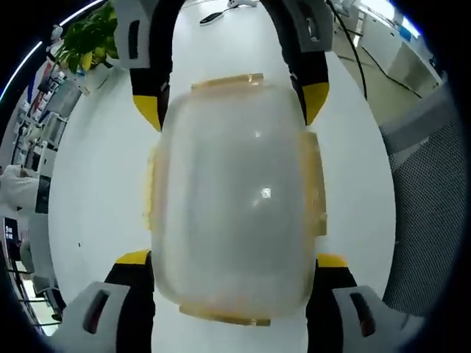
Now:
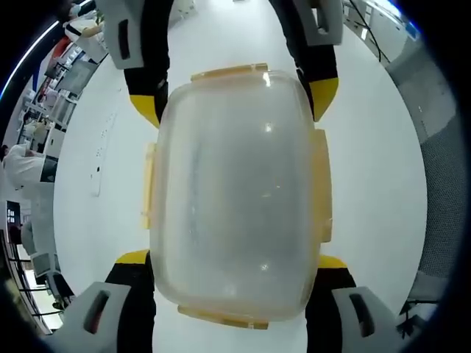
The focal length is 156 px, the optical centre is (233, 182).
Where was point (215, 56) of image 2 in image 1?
[144, 152]
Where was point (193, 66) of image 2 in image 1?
[126, 165]
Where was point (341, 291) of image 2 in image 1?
on the gripper
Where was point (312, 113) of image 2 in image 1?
moved
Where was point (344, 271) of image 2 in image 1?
on the gripper
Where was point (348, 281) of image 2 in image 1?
on the gripper
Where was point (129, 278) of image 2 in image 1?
on the gripper
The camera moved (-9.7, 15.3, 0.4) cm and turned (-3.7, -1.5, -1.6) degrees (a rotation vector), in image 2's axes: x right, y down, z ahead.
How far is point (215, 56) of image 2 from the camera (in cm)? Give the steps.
Match in image 1: (144, 152)
Lens distortion: too large to triangulate
Depth ~ 20.0 cm
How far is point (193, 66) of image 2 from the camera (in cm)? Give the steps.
Match in image 1: (126, 165)
Lens distortion: too large to triangulate
Depth ~ 20.6 cm
